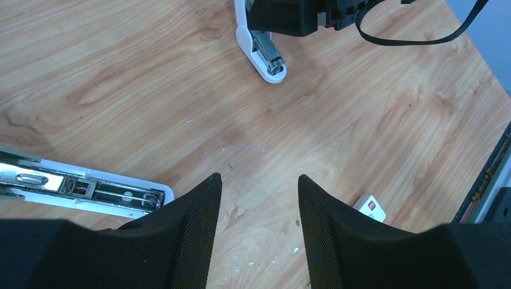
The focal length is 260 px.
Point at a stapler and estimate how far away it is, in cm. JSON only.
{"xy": [47, 182], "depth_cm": 16.0}
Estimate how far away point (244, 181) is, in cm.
24.7
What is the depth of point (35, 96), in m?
0.20
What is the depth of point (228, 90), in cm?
25.9
